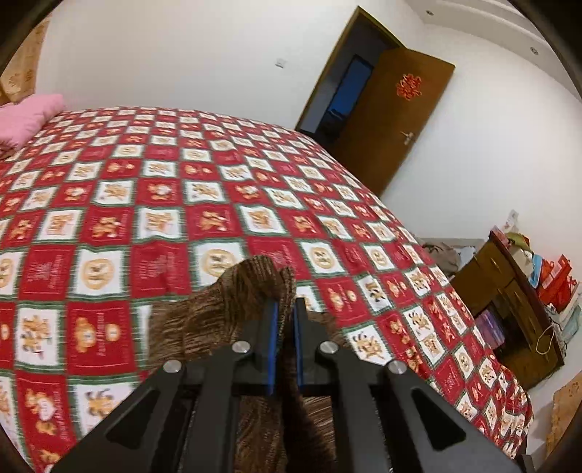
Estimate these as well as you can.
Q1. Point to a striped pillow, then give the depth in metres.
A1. No striped pillow in this image

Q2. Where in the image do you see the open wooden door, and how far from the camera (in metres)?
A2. 393,116, 1.93 m

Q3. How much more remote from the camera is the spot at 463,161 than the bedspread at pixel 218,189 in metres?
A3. 1.01

